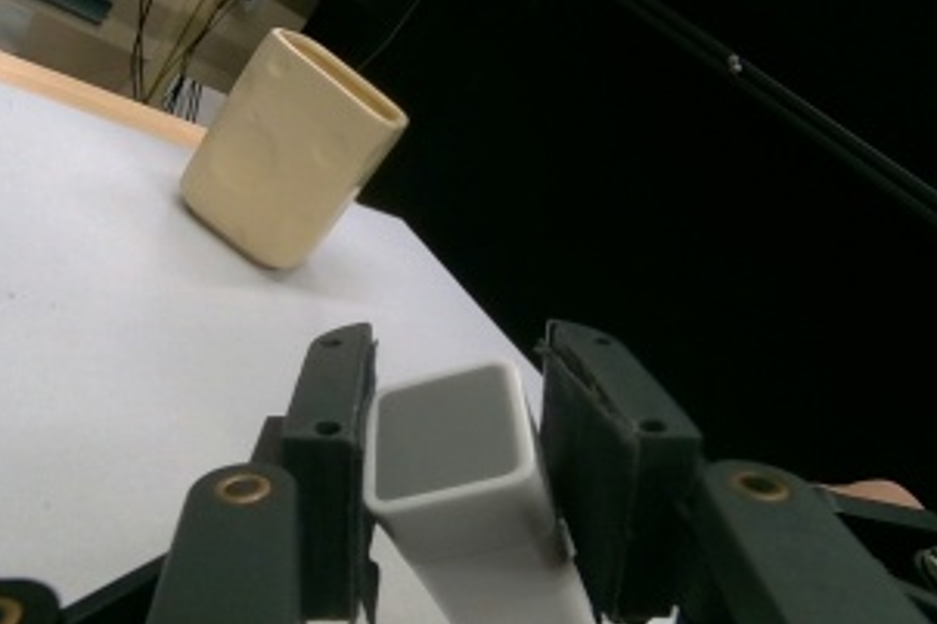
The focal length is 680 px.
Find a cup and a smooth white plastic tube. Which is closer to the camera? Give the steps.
Cup: pixel (305, 128), depth ≈ 34.8 cm
Smooth white plastic tube: pixel (457, 495), depth ≈ 8.2 cm
Compare the depths: 8.2 < 34.8
Closer: smooth white plastic tube
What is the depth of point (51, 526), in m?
0.186
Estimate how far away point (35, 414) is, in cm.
21.2
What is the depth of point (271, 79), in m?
0.341
